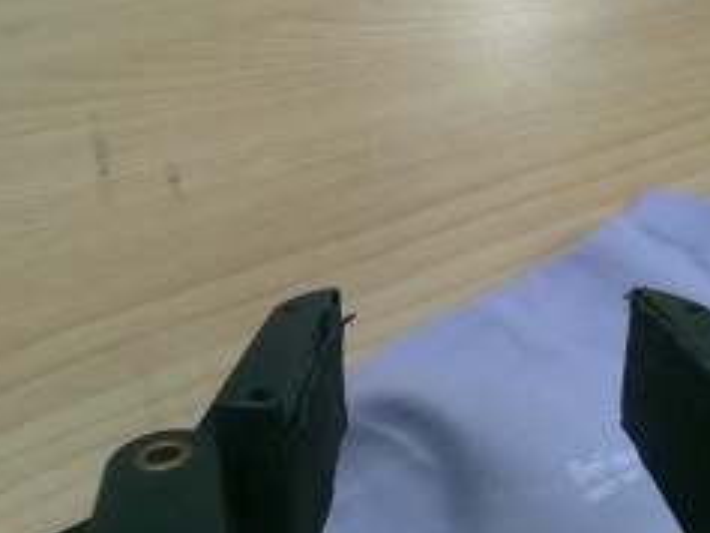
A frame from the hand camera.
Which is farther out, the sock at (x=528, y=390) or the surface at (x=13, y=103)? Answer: the surface at (x=13, y=103)
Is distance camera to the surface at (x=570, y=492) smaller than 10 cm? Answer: no
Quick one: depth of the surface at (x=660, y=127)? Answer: around 22.7 cm
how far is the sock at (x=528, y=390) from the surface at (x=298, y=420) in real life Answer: around 10.5 cm
